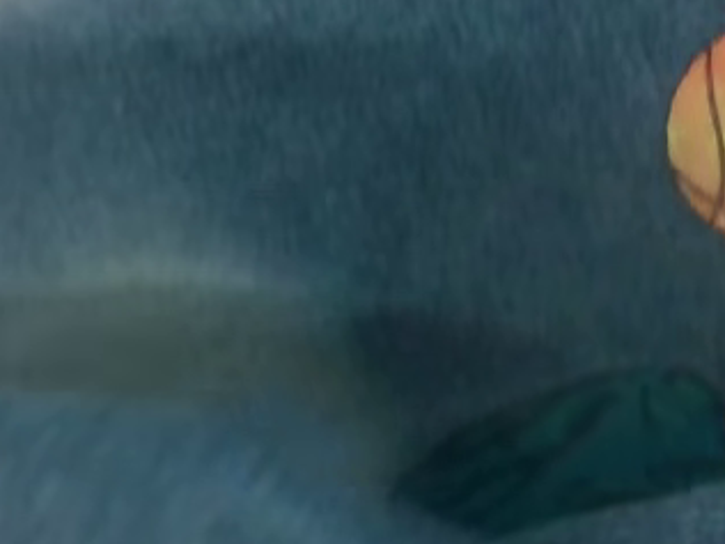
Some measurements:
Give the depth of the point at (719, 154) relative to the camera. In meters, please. 0.181
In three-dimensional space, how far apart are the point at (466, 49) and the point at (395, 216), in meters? 0.025
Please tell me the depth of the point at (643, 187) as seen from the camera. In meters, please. 0.186
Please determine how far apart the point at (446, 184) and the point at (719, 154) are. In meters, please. 0.037
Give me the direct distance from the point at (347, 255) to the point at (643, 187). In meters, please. 0.042
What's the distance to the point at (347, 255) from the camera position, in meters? 0.198
